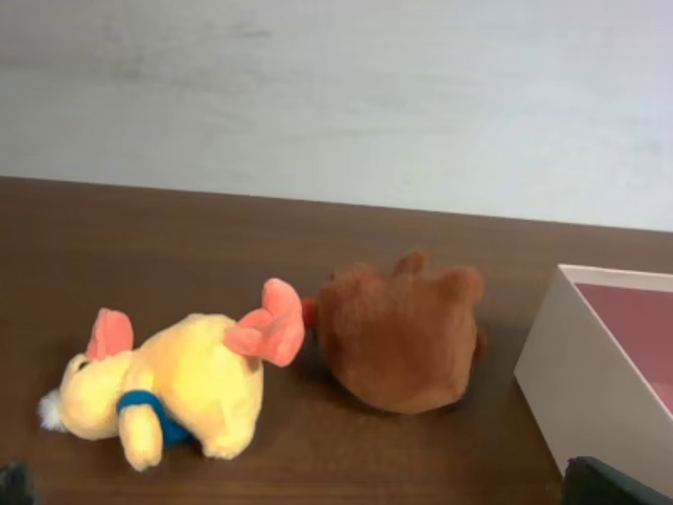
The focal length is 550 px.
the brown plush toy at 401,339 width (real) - 9.7 centimetres.
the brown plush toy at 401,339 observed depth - 32.5 centimetres.
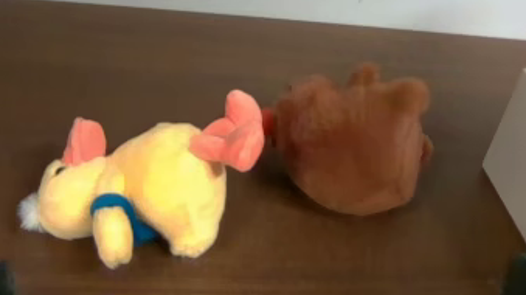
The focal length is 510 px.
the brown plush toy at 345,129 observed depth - 32.8 centimetres.
